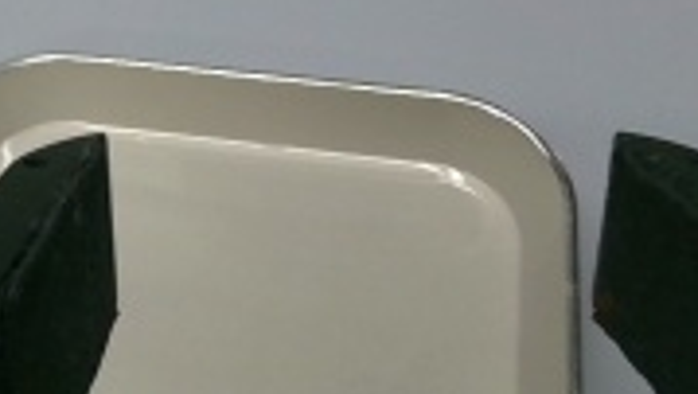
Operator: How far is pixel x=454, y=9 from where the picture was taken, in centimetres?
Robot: I'd say 24.0 cm.
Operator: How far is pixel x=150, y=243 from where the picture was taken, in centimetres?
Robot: I'd say 19.4 cm.
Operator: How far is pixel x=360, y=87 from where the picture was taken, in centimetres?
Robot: I'd say 19.8 cm.
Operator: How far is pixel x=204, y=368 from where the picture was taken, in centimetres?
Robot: I'd say 17.6 cm.
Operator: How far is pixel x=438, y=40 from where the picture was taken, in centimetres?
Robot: I'd say 23.3 cm.
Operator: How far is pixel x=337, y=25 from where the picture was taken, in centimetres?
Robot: I'd say 23.7 cm.
